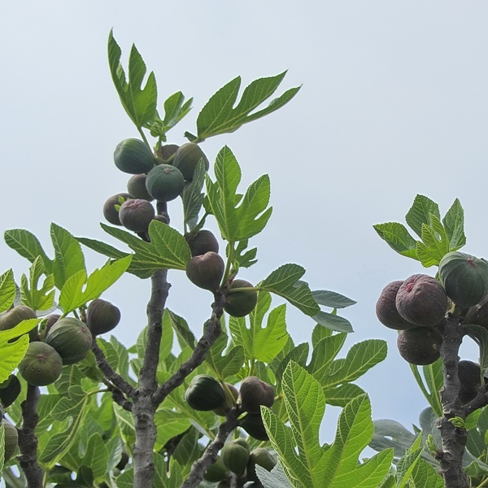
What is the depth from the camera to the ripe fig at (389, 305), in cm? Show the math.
Opposite edges: (389, 283), (400, 330)
Physical size across the line of sight ~ 12.5 cm
Size in the image = sqrt((400 - 389)**2 + (330 - 283)**2) = 48 px
Focal length ~ 730 px
Depth = focal length * physical size / size in the image = 730 * 12.5 / 48 = 190.1 cm
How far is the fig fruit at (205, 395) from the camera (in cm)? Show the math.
Opposite edges: (184, 397), (226, 397)
Physical size across the line of sight ~ 14.4 cm
Size in the image = 226 - 184 = 42 px
Depth = focal length * physical size / size in the image = 730 * 14.4 / 42 = 250.3 cm
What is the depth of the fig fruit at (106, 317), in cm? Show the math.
Opposite edges: (99, 298), (99, 335)
Physical size across the line of sight ~ 12.4 cm
Size in the image = 335 - 298 = 37 px
Depth = focal length * physical size / size in the image = 730 * 12.4 / 37 = 244.6 cm
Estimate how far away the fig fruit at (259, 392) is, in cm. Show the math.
Opposite edges: (254, 376), (254, 413)
Physical size across the line of sight ~ 12.8 cm
Size in the image = 413 - 376 = 37 px
Depth = focal length * physical size / size in the image = 730 * 12.8 / 37 = 252.5 cm
